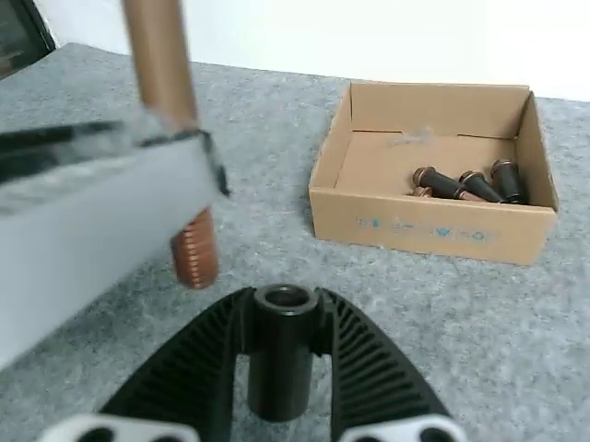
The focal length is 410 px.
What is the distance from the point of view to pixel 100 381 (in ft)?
0.81

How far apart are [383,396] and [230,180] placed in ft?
1.01

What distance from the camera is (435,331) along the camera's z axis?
0.804 ft

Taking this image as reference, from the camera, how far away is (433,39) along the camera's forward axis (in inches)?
17.05

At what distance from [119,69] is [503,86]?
491 mm

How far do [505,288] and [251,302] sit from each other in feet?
0.66

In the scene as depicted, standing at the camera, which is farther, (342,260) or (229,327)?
(342,260)

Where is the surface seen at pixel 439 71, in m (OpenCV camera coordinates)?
(0.146, -0.162, 0.451)

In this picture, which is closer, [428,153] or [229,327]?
[229,327]

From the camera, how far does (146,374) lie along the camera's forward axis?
0.282 feet

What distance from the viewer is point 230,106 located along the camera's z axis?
1.542 feet

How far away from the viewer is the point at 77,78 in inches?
22.48

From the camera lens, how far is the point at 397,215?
270mm

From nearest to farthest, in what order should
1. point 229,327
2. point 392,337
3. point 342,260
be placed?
point 229,327 < point 392,337 < point 342,260

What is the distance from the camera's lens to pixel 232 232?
324mm

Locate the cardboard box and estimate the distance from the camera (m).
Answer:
[433, 176], 0.313 m

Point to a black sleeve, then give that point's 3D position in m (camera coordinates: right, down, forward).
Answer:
[281, 345], at (-0.006, 0.034, 0.112)

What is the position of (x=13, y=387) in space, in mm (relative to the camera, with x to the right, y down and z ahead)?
(-178, 102, 252)

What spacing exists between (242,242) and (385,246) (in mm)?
107
